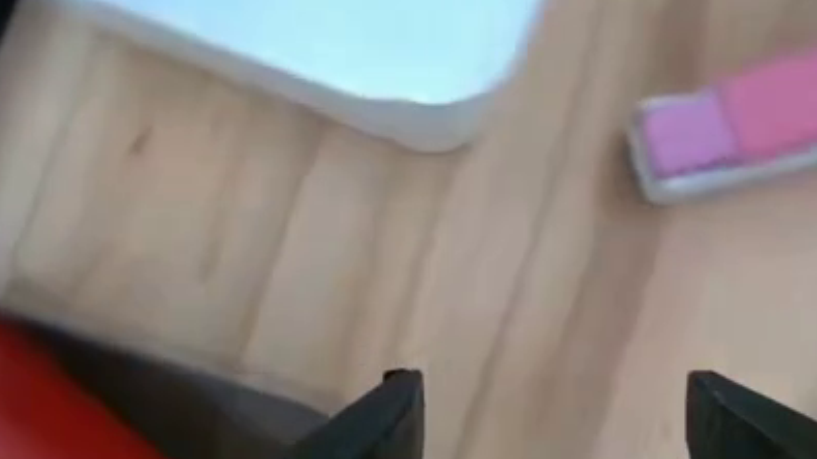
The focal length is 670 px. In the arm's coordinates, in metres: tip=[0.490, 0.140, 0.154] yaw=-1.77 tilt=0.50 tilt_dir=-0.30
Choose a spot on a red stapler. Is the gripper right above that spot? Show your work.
Red stapler: pixel (9, 439)
Where the gripper would land: (505, 398)
Offset right in the image: about -0.148 m
Offset up in the image: about -0.010 m
Image right, in the arm's axes = (cos(yaw), sin(yaw)) = (cos(-1.77), sin(-1.77)) = (-0.198, -0.980)
Image up, in the arm's axes = (-sin(yaw), cos(yaw)) = (0.980, -0.198)
Move = offset right * image right + offset up * image up = -0.148 * (-0.198, -0.980) + (-0.010) * (0.980, -0.198) = (0.020, 0.147) m
Goal = tip + move = (0.490, 0.140) + (0.020, 0.147) = (0.510, 0.287) m
Length of the move = sqrt(0.020^2 + 0.147^2) = 0.148 m
Lined up (within 0.02 m)? 0.148 >= 0.02, so no
